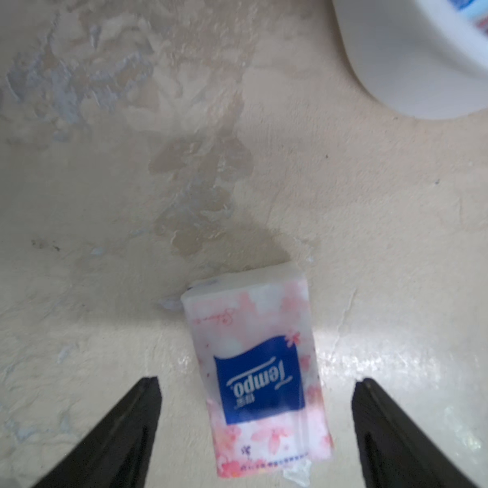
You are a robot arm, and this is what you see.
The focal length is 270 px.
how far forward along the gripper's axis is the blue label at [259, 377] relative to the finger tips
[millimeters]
9 millimeters

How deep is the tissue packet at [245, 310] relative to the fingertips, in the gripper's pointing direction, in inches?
0.7 inches

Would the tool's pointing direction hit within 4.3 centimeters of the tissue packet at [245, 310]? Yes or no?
yes

